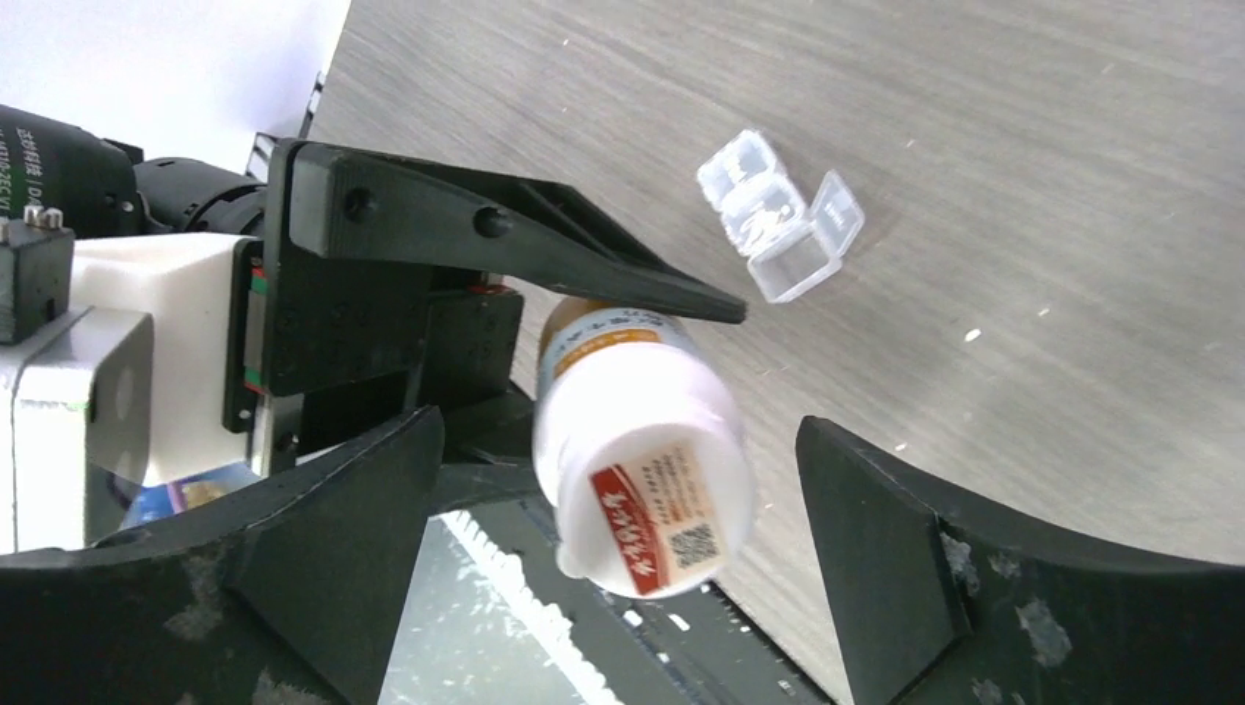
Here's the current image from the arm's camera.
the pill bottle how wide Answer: 1.9 inches
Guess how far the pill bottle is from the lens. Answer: 4.9 inches
